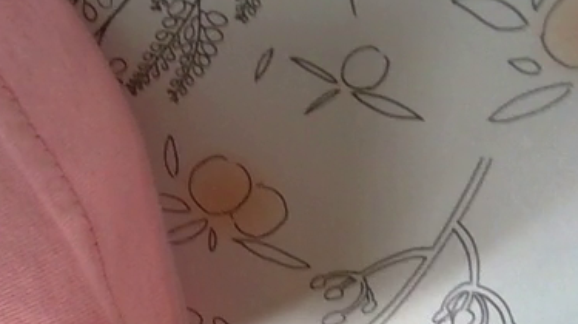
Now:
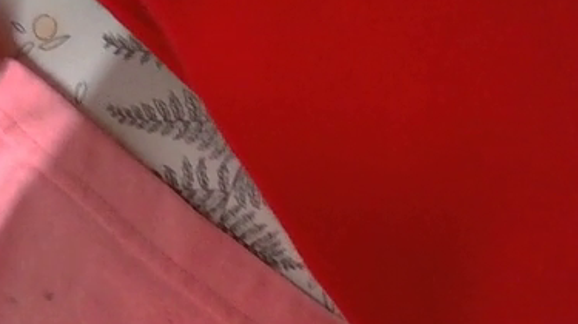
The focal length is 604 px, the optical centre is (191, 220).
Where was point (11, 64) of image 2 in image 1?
out of view
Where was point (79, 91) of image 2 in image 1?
out of view
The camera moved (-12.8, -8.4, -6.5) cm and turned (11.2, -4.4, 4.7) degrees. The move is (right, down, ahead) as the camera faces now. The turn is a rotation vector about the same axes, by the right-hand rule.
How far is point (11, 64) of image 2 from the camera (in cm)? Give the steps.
Match in image 1: out of view, so can't triangulate
Depth ≈ 18.2 cm
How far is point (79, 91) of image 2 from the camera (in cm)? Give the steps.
Match in image 1: out of view, so can't triangulate
Depth ≈ 17.9 cm
